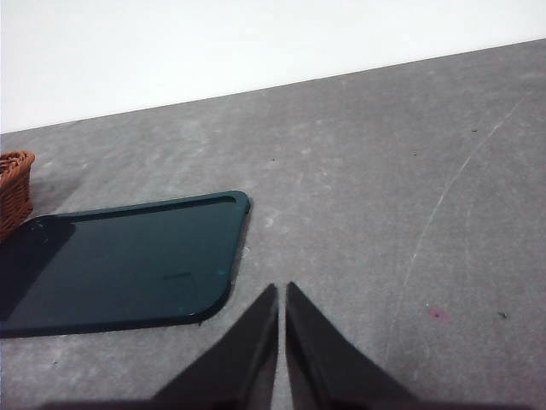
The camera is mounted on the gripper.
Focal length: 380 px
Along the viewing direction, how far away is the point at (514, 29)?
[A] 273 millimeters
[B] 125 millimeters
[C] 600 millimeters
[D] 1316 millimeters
C

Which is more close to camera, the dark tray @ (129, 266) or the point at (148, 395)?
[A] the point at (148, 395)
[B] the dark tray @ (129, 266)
A

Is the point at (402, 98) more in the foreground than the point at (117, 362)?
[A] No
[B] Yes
A

